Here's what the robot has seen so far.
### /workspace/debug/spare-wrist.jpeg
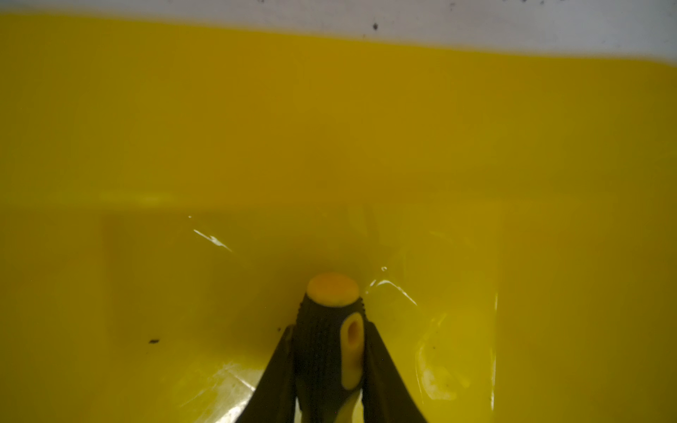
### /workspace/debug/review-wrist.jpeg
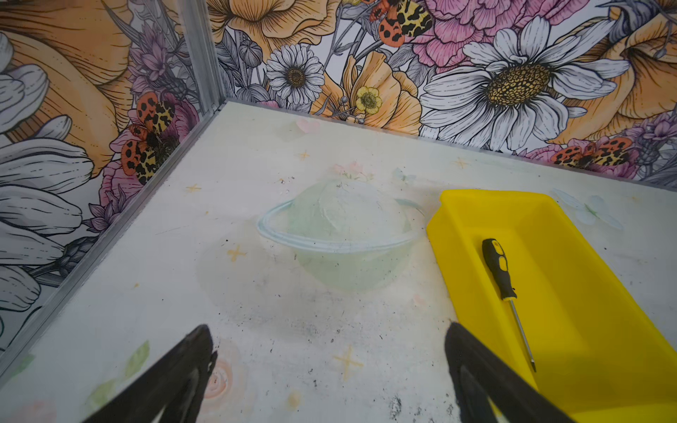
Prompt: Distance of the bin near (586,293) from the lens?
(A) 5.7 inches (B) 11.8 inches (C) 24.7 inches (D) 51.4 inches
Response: B

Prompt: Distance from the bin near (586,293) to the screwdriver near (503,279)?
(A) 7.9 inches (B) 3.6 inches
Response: B

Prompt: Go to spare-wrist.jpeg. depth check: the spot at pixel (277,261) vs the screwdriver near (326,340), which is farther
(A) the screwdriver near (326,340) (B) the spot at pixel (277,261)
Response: B

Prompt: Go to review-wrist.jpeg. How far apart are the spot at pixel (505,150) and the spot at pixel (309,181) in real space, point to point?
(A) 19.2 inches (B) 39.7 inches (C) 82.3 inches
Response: A

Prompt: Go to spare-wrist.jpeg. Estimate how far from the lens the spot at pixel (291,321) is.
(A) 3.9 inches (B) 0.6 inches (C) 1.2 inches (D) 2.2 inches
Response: A

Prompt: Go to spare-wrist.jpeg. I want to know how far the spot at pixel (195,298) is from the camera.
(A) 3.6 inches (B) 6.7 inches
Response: A

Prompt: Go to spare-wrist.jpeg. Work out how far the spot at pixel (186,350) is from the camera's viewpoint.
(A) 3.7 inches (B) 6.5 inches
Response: A

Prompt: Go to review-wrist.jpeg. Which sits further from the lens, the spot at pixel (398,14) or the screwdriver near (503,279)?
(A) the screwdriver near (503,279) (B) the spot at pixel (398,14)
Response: B

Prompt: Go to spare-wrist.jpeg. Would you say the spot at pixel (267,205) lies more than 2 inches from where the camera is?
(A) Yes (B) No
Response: A

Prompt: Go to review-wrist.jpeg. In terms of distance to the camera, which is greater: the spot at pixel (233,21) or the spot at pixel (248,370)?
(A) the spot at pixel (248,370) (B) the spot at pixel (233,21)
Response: B

